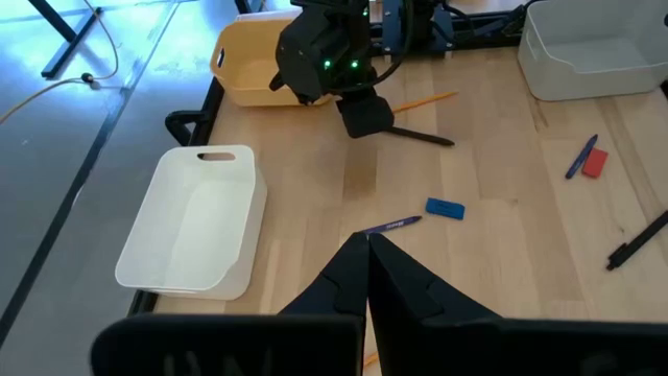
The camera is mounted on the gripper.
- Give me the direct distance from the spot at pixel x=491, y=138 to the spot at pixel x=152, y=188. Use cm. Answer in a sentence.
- The 3D distance between the spot at pixel x=491, y=138 and the spot at pixel x=152, y=188 comes to 48.3 cm.
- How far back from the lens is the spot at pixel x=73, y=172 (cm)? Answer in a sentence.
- Seen from the camera, the spot at pixel x=73, y=172 lies at a depth of 174.1 cm.
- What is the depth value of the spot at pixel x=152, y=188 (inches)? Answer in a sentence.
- Looking through the camera, the spot at pixel x=152, y=188 is about 17.6 in away.
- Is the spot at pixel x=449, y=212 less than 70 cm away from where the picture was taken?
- yes
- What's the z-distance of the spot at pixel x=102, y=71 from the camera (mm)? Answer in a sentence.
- The spot at pixel x=102, y=71 lies at roughly 2175 mm from the camera.
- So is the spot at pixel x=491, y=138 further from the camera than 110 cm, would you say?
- no
